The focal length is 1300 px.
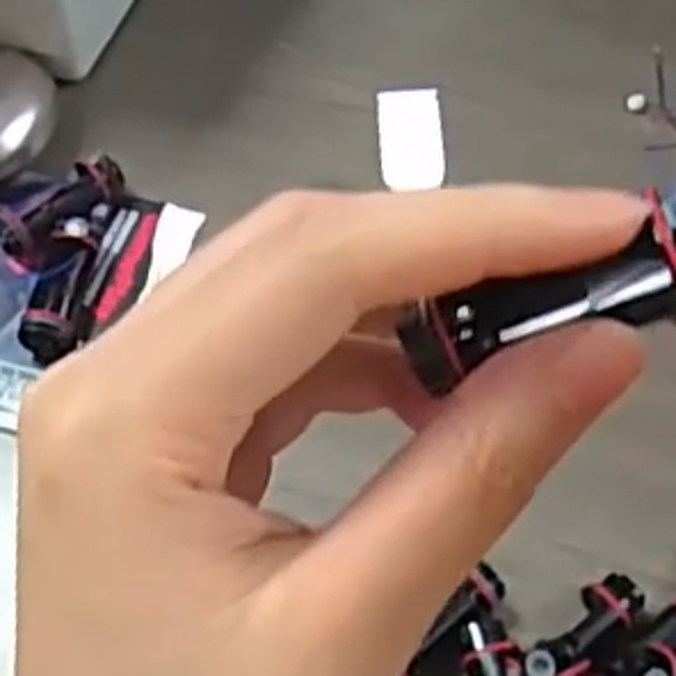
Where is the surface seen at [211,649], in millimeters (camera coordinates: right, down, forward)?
(-16, 40, 169)

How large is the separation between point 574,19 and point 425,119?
0.260 feet

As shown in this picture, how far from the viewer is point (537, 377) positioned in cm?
17.7

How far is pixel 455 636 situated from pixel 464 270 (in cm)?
22.4

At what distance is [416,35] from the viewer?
1.672 feet

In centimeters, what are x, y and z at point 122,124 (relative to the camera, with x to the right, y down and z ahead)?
(-8.2, -8.2, 49.1)

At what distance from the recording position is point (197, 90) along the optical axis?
1.644ft

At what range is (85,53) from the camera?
0.493 meters

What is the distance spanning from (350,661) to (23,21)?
0.355 metres

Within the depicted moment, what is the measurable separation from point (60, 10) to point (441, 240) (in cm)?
33.6

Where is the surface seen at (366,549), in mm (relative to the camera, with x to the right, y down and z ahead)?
(4, 28, 174)

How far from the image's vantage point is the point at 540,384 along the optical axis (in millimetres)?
177

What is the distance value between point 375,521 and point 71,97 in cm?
35.5

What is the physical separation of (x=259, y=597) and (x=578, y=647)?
196 millimetres

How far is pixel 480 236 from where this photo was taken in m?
0.167

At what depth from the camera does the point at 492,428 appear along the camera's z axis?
176 mm

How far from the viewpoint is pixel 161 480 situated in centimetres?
16.6

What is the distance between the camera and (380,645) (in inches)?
6.91
